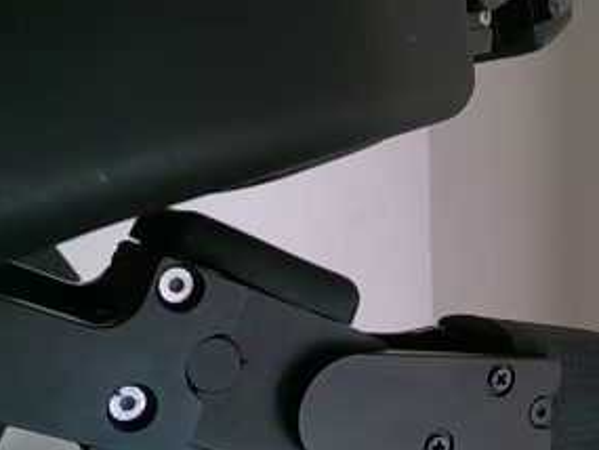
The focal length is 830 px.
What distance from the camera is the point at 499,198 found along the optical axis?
0.55 meters

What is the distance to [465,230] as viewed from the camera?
562 millimetres

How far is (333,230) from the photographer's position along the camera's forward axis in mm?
418

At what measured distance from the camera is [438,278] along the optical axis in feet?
1.90

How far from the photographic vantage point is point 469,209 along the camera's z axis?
1.824 ft

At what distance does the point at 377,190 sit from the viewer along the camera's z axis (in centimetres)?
47.1
